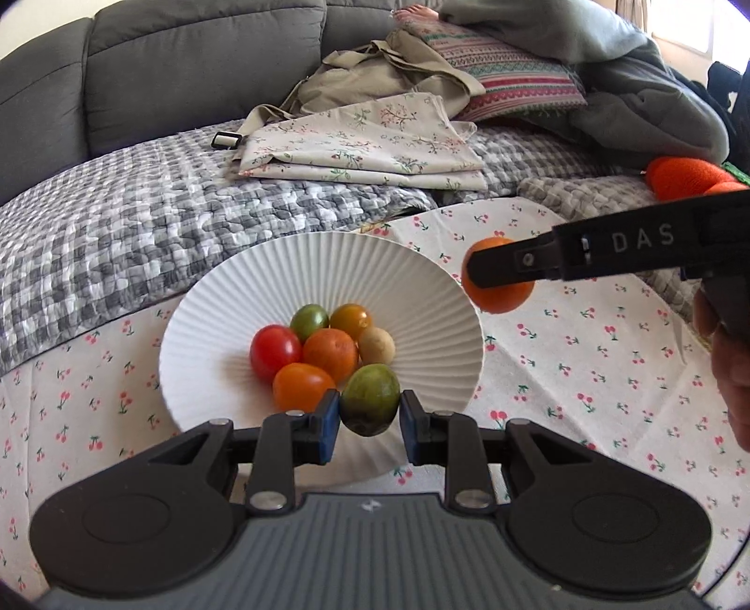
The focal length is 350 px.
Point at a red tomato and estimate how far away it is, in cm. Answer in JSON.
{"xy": [274, 348], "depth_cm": 21.3}
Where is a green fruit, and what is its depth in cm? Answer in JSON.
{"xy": [368, 405], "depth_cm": 13.9}
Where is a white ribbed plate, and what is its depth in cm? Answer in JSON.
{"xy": [256, 289], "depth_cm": 26.9}
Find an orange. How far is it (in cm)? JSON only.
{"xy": [329, 350], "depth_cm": 21.7}
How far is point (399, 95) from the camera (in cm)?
48.0
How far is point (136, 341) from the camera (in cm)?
25.4
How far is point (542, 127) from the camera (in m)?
0.584
